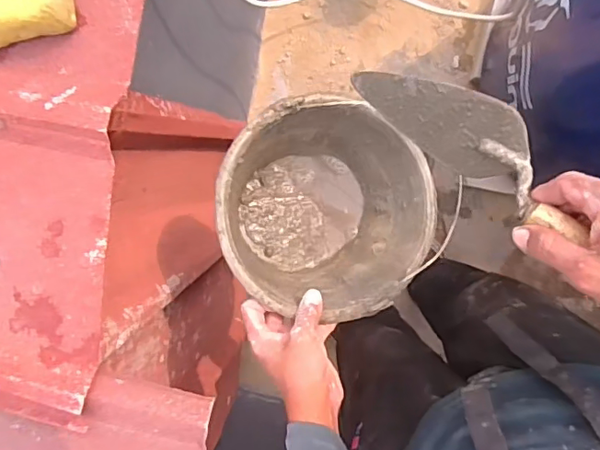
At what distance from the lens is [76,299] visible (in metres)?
0.495

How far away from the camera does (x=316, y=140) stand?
0.683m

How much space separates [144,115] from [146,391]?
0.335m

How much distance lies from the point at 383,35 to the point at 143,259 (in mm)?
866

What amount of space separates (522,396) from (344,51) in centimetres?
100.3

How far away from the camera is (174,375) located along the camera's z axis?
2.885 ft

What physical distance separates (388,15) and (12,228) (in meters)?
1.056

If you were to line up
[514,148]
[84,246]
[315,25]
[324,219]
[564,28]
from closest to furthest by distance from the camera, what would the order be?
[514,148] < [84,246] < [324,219] < [564,28] < [315,25]

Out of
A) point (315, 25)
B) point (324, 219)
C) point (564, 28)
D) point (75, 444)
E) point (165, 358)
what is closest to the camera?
point (75, 444)

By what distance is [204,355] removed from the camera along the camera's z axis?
3.346ft

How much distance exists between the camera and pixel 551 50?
1.023 m

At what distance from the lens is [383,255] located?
0.656m

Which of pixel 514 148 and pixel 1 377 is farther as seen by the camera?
pixel 1 377

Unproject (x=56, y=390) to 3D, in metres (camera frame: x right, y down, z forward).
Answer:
(-0.235, 0.158, 0.508)

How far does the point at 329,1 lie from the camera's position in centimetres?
126.5

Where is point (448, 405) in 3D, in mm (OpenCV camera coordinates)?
(145, 176, 531)

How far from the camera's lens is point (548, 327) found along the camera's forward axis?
63.0 cm

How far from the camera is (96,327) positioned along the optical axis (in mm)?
501

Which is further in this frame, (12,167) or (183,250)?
(183,250)

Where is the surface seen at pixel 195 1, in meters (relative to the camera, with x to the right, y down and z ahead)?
(-0.163, -0.348, 0.796)

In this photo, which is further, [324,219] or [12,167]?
[324,219]

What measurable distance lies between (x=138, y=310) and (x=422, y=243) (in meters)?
0.354

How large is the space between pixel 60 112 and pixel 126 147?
28.3cm
